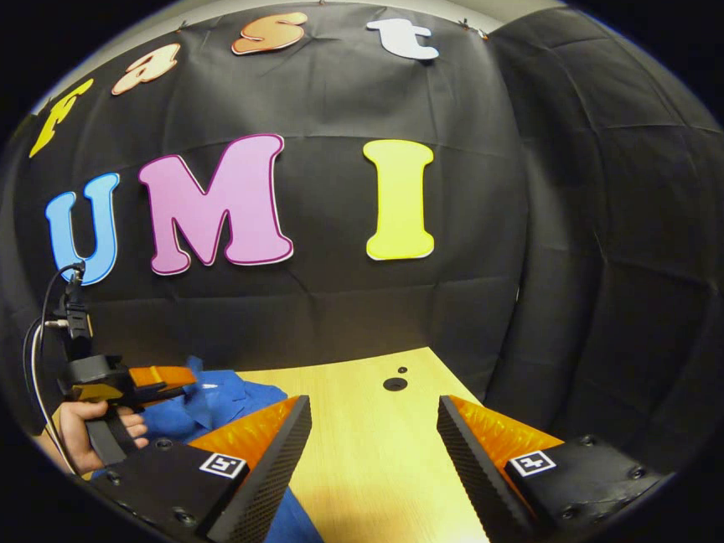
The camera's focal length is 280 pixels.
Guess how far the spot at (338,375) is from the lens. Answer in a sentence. Its depth is about 60.6 cm.
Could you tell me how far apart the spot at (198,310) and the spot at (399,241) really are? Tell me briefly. roughly 51.9 cm
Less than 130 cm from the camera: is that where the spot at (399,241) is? yes
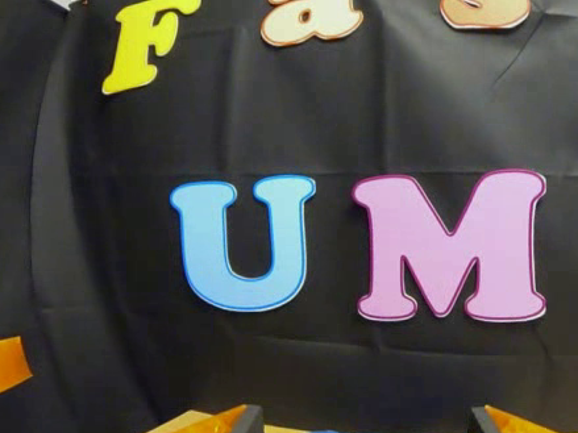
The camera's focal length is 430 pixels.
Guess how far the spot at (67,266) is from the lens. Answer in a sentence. Its depth is about 90.3 cm.
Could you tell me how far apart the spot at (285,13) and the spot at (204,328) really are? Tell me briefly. roughly 82.2 cm
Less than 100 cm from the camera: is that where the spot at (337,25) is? yes
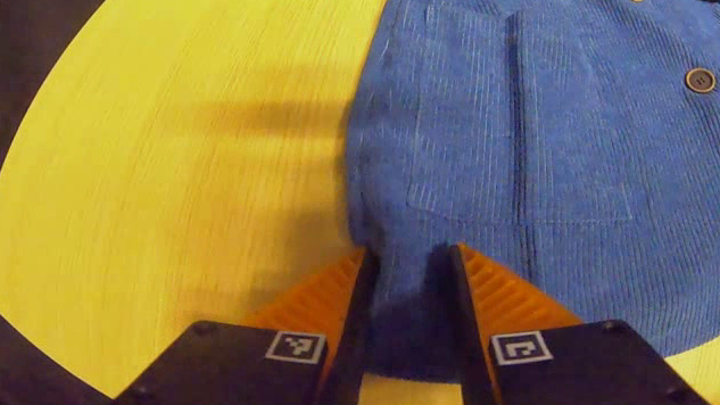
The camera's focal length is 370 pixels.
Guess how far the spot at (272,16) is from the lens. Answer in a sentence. Its depth is about 22.9 cm.
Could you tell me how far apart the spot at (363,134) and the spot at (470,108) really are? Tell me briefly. roughly 5.9 cm
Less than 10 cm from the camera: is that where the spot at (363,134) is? no
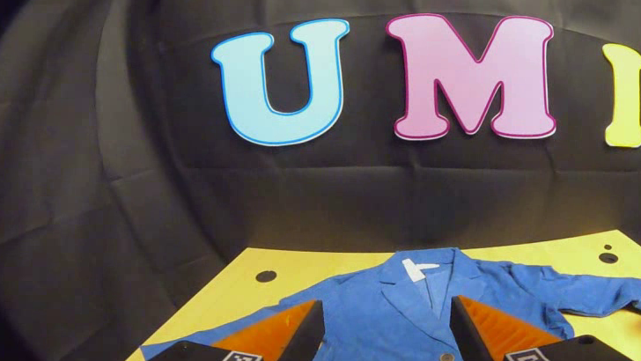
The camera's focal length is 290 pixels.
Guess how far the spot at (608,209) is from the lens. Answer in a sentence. Its depth is about 39.5 cm.
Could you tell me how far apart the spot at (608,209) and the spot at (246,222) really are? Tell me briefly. roughly 94.7 cm
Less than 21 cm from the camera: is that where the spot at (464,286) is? no
